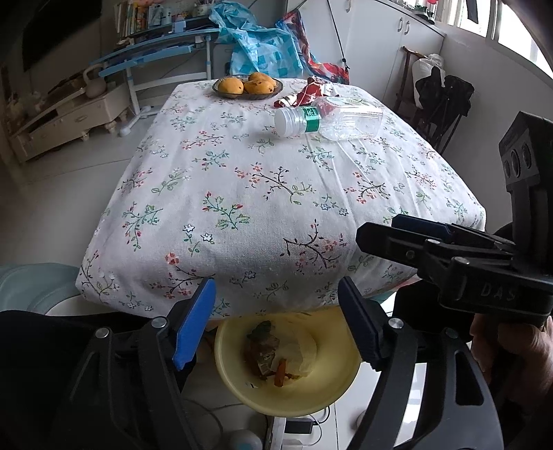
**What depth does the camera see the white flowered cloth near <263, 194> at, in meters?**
0.204

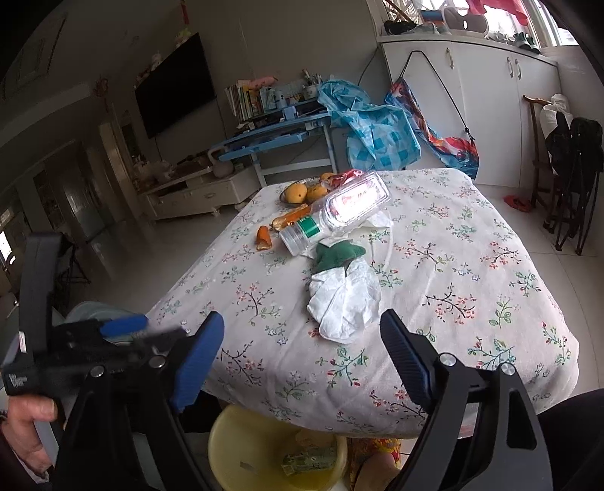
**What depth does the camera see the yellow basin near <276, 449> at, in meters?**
0.397

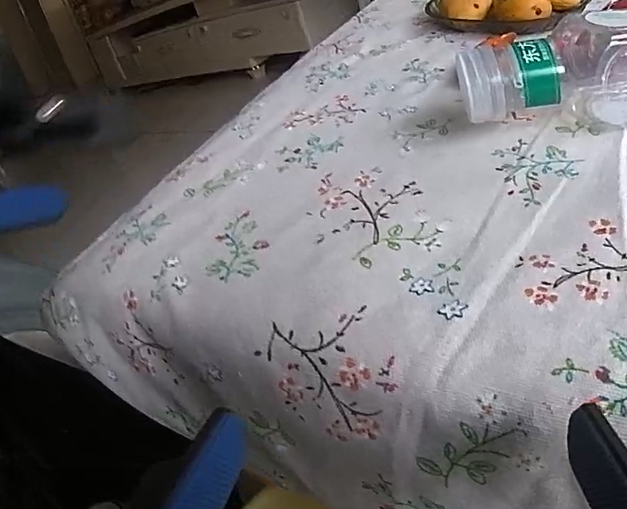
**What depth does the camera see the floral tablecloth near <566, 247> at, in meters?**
0.168

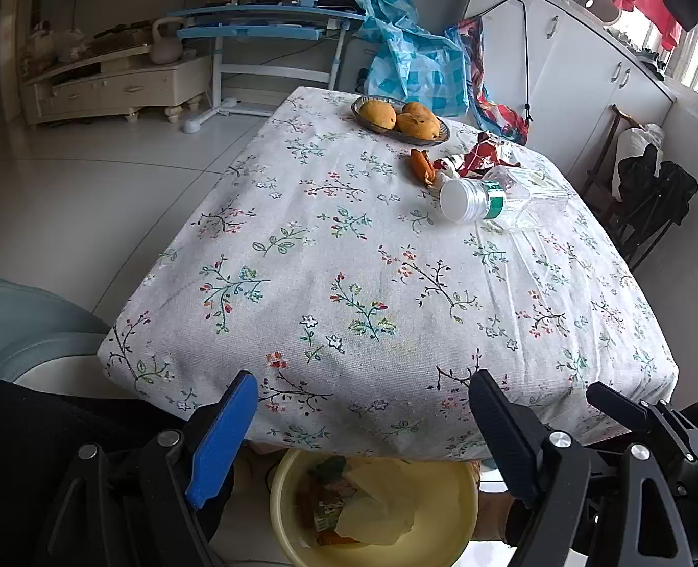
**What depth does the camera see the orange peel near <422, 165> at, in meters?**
0.330

